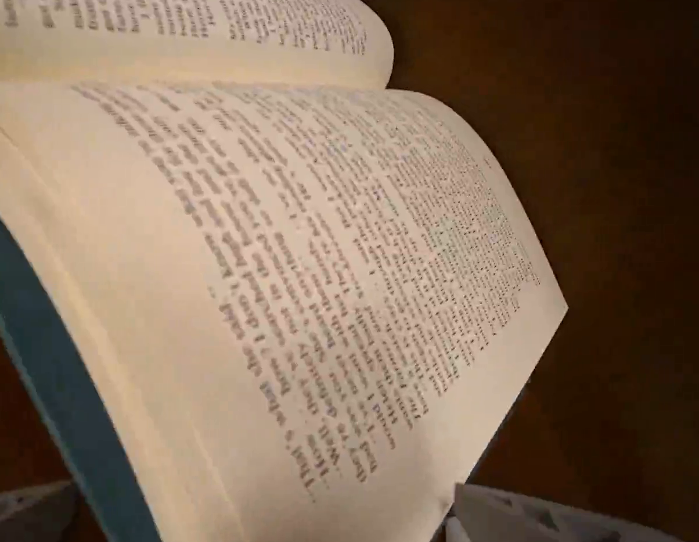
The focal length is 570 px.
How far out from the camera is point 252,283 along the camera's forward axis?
10.8 centimetres

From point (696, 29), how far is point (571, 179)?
3.26 inches

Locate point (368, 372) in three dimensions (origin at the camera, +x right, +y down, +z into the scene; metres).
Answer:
(0.005, 0.022, 0.125)

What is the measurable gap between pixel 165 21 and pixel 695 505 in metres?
0.318

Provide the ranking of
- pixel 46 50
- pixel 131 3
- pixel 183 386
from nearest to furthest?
pixel 183 386
pixel 46 50
pixel 131 3

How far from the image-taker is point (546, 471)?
276 mm

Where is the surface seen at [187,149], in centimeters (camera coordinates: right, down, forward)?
(-3.3, -2.6, 11.5)

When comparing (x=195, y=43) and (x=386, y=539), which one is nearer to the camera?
(x=386, y=539)

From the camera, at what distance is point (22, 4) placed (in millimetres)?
122

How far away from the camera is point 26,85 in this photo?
111mm

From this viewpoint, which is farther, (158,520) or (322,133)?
(322,133)

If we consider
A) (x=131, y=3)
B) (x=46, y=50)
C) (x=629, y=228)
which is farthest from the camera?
(x=629, y=228)

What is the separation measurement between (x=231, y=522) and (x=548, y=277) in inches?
8.59

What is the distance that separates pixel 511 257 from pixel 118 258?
18.0 cm

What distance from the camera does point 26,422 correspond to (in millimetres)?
110

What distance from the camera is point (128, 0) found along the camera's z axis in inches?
5.96

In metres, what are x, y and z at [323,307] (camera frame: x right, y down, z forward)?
(-0.005, 0.007, 0.122)

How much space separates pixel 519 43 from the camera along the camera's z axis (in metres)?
0.275

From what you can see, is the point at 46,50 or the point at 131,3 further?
the point at 131,3

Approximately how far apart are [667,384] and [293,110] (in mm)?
224

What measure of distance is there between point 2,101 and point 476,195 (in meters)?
0.178

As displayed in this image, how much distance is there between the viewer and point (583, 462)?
0.297 meters

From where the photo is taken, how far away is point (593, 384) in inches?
11.36
